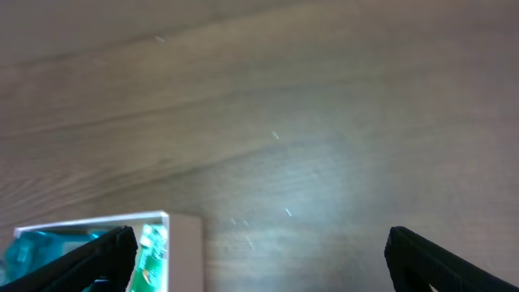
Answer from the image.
How far are you from the green packet? Measure from the fingertips.
Roughly 0.299 meters.

